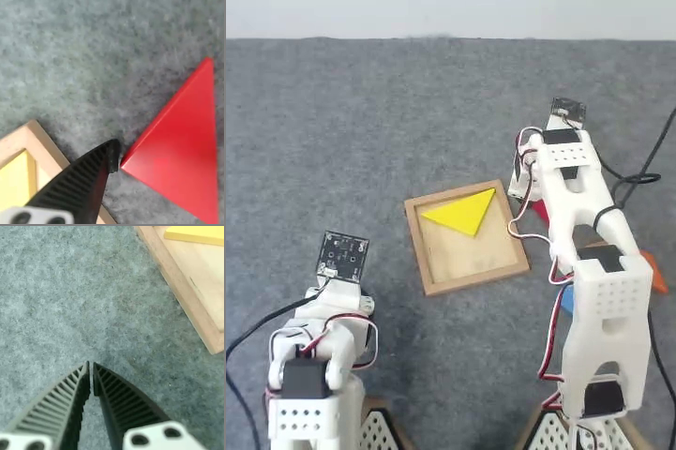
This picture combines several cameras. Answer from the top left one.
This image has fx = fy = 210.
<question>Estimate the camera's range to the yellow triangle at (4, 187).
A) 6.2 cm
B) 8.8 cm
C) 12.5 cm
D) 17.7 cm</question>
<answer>C</answer>
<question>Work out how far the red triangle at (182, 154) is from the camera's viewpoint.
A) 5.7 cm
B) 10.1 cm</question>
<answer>B</answer>
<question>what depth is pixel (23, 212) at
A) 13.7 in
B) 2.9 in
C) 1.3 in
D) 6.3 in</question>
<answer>B</answer>
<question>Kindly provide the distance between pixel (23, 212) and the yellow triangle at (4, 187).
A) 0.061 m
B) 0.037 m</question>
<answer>A</answer>
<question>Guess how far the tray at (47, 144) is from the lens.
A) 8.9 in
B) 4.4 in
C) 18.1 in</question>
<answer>B</answer>
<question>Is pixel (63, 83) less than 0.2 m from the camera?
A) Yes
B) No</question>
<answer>A</answer>
